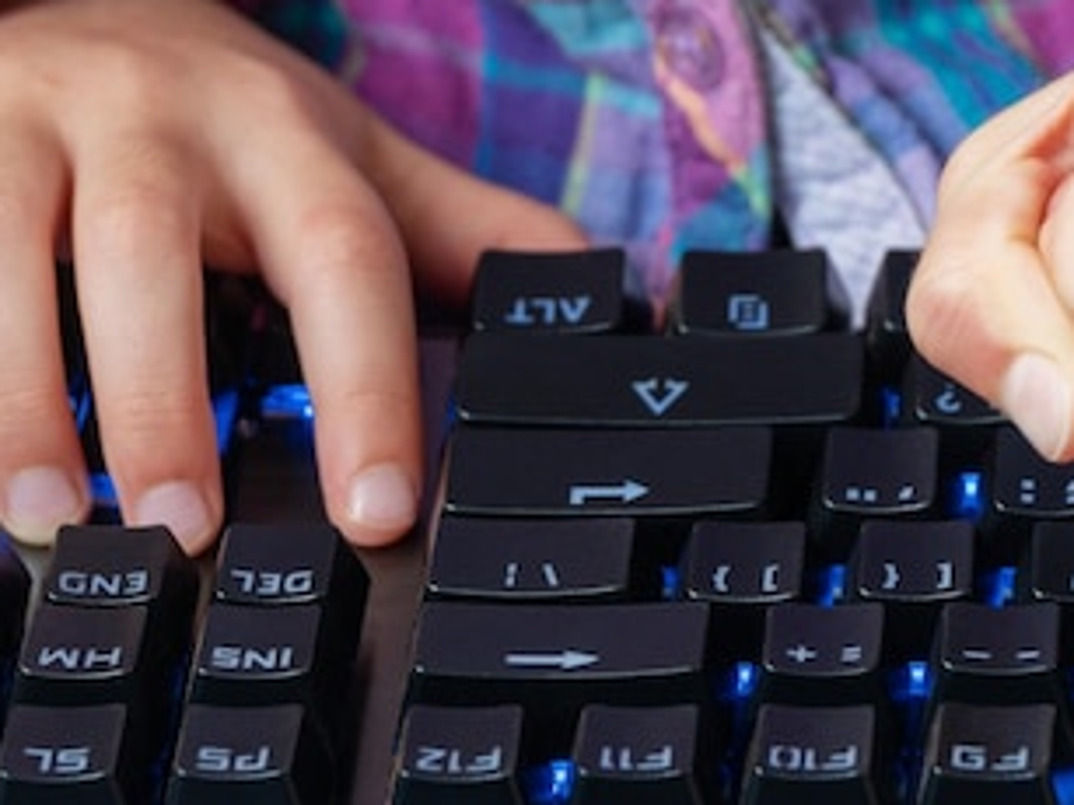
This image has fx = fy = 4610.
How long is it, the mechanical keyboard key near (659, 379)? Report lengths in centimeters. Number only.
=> 5.0
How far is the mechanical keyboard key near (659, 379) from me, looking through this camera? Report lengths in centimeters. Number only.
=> 56.8
